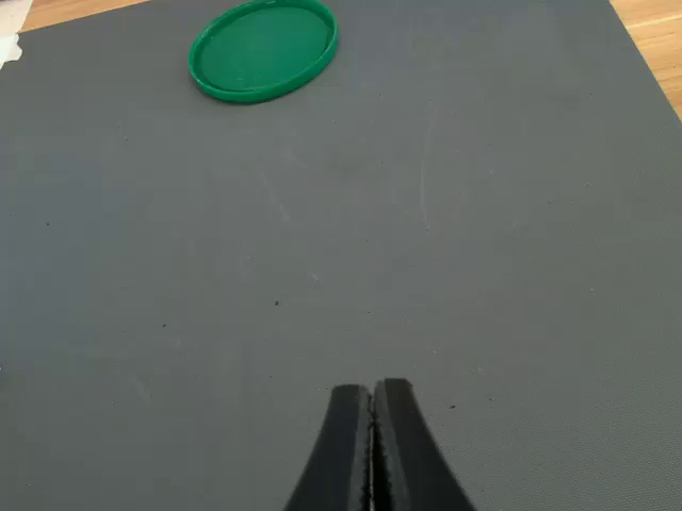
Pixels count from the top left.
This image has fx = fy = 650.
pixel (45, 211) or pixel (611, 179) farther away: pixel (45, 211)
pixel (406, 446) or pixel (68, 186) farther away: pixel (68, 186)
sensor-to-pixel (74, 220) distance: 0.34 m
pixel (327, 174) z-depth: 0.32 m
